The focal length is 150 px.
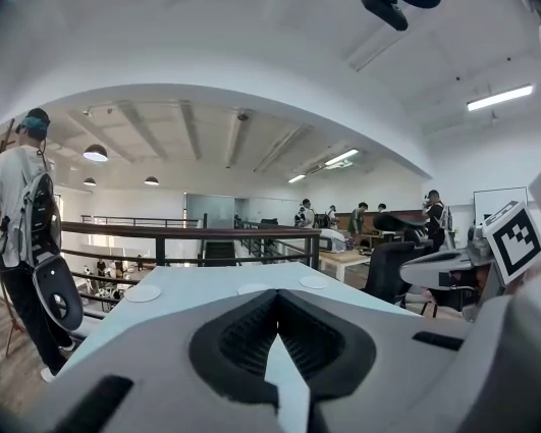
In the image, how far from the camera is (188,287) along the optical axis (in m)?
0.63

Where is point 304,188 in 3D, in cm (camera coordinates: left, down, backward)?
(-141.4, -116.4, -636.1)

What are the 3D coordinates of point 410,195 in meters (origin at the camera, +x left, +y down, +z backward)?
(-3.655, -0.556, -3.191)

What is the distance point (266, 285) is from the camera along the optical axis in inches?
28.31

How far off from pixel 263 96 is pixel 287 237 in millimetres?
1280

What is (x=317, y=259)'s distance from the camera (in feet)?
4.58

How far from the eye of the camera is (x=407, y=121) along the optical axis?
7.117 ft

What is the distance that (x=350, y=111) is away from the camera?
155.5cm

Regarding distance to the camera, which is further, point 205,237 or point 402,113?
point 402,113

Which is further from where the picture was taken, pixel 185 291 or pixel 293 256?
pixel 293 256

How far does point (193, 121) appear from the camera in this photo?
3755mm

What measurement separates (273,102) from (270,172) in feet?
15.96

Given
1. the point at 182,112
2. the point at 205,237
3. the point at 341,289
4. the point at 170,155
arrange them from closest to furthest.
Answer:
the point at 341,289, the point at 205,237, the point at 182,112, the point at 170,155

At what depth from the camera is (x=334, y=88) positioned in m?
1.51

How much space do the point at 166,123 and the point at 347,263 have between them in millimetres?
5373

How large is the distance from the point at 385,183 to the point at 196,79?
16.366 feet

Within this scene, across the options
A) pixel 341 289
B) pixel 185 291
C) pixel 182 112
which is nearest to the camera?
pixel 185 291

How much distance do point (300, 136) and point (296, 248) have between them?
11.673 feet

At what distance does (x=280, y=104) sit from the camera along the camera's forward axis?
124.6cm

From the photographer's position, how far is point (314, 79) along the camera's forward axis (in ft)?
4.61

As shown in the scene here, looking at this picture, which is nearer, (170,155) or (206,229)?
(206,229)

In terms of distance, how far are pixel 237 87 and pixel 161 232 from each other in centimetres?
133.7

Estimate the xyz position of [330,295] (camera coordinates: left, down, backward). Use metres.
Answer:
(-0.263, 0.353, -0.613)
